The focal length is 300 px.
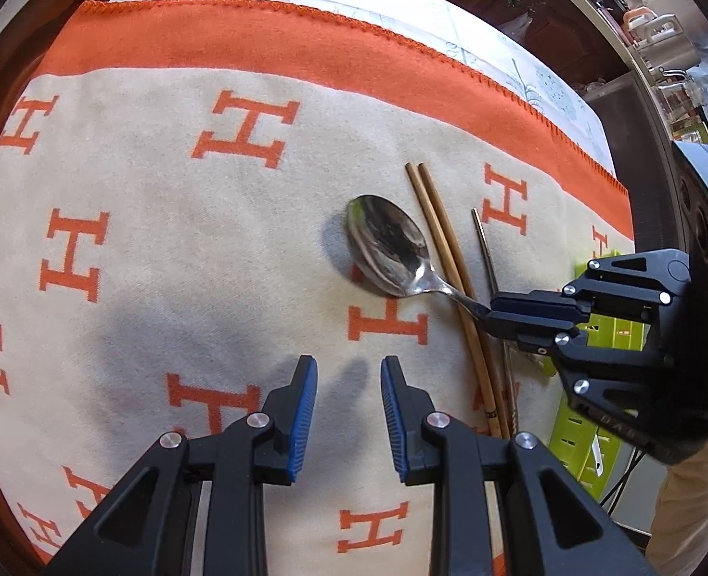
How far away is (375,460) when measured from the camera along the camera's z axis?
14.4cm

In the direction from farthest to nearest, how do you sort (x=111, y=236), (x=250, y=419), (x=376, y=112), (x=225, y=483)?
1. (x=376, y=112)
2. (x=111, y=236)
3. (x=250, y=419)
4. (x=225, y=483)

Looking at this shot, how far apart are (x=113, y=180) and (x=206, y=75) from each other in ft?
0.255

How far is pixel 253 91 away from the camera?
0.425 feet

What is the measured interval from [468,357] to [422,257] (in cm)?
6.9

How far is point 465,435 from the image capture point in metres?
0.071

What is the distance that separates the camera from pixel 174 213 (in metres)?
0.117

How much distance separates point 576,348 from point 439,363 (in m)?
0.077

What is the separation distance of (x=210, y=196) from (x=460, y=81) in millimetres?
197

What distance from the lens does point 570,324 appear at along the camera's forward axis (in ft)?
0.387

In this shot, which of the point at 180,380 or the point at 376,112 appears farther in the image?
the point at 376,112

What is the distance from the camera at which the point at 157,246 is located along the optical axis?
0.374 ft

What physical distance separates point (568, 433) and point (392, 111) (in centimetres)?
28.5

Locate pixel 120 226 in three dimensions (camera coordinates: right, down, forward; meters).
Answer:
(-0.112, -0.029, 0.107)

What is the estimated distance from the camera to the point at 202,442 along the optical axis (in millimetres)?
70

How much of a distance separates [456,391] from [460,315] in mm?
46

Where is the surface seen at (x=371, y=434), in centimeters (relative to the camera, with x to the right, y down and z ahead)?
(0.9, 7.8, 14.4)

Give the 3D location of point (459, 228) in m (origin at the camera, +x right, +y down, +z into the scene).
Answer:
(0.063, -0.036, 0.166)

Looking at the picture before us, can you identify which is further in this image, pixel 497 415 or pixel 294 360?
pixel 497 415

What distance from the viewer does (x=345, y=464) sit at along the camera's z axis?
13.9cm

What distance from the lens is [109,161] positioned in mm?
103

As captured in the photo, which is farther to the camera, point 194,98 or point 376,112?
point 376,112

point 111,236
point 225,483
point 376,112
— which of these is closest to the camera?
point 225,483
